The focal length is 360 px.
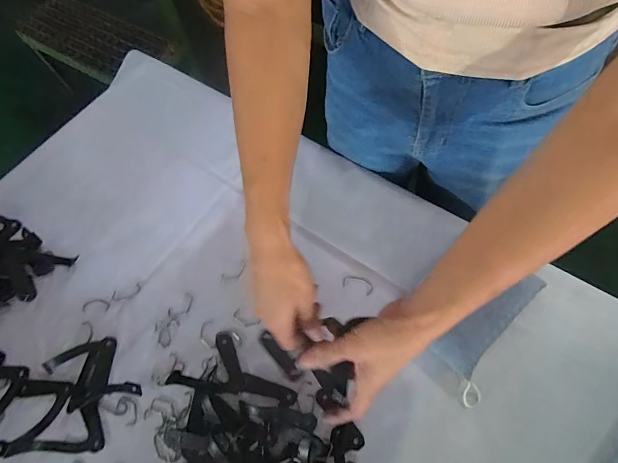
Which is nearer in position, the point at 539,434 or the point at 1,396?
the point at 539,434

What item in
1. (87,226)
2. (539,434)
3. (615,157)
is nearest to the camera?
(615,157)

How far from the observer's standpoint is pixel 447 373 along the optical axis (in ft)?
1.40

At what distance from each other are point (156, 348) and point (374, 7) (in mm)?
469

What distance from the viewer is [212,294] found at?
19.36 inches

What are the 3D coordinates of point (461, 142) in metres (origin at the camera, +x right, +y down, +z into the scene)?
(0.184, -0.107, 0.431)

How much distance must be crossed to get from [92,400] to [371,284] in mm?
376

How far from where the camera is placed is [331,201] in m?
0.53

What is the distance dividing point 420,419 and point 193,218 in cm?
40.9

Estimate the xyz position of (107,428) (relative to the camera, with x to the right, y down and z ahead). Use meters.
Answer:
(-0.241, 0.237, 0.429)

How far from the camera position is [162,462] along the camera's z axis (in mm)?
408

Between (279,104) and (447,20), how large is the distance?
0.16m

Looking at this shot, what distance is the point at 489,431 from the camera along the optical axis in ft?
1.33

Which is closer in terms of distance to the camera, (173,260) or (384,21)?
(384,21)

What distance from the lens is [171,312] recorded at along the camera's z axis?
19.12 inches

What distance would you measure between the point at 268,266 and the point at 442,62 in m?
0.25

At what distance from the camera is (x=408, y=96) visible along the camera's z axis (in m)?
0.39

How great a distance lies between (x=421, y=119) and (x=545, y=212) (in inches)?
7.64

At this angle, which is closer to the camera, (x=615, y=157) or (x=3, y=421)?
(x=615, y=157)

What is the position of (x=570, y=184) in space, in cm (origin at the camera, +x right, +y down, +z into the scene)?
(17.7, -3.2, 24.2)

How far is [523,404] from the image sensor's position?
411 millimetres

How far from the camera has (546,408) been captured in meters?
0.41

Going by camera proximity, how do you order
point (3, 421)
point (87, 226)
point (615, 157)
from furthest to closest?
point (87, 226) → point (3, 421) → point (615, 157)
